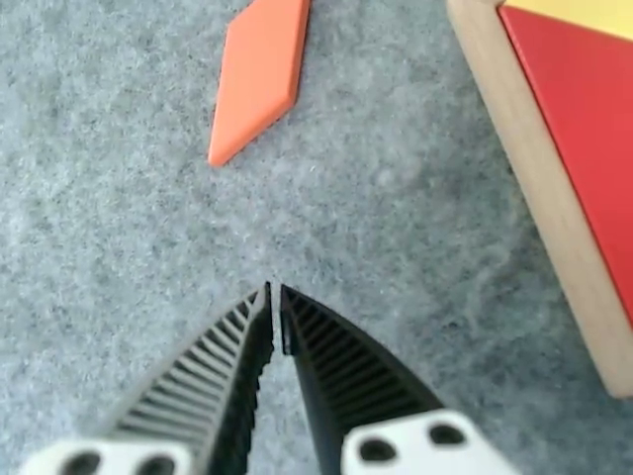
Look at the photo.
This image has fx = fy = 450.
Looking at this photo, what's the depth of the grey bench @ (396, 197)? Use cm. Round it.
That's 14 cm.

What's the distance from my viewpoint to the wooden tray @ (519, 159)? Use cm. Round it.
Roughly 12 cm from the viewpoint.

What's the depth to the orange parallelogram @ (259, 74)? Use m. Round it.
Looks like 0.14 m.

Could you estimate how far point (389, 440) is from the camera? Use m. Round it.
Estimated at 0.08 m.

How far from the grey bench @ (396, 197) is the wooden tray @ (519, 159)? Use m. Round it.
approx 0.04 m

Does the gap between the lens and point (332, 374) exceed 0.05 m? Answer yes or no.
yes

